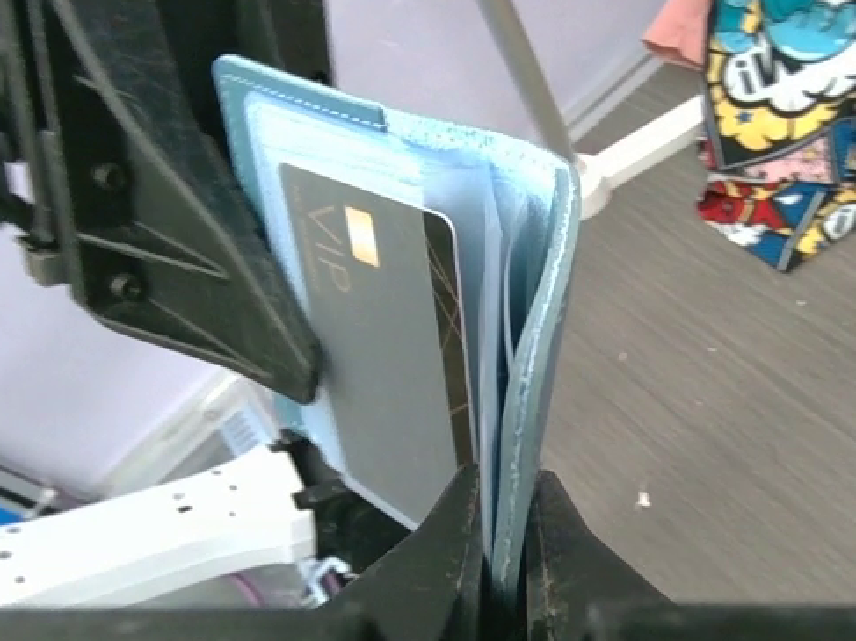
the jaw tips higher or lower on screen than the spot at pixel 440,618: higher
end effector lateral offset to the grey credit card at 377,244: left 2.4 cm
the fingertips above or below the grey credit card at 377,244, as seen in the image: below
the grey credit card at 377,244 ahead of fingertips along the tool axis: 3.3 cm
